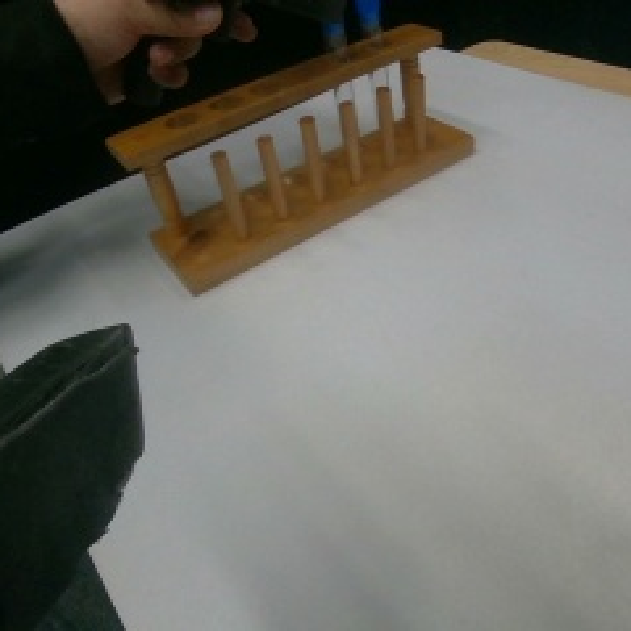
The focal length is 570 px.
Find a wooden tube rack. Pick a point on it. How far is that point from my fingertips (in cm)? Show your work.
Where the fingertips would meet: at (404, 348), depth ≈ 11.2 cm
Wooden tube rack: at (214, 243), depth ≈ 36.9 cm
Ahead = object depth - fingertip depth = 36.9 - 11.2 = 25.7 cm
Right of the fingertips ≈ -10.2 cm
Down from the fingertips ≈ -5.3 cm
Straight-line distance = sqrt(ahead^2 + right^2 + down^2) = sqrt(25.7^2 + (-10.2)^2 + (-5.3)^2) = 28.2 cm
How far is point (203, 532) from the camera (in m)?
0.237
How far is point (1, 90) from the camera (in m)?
0.317
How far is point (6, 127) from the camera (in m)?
0.331
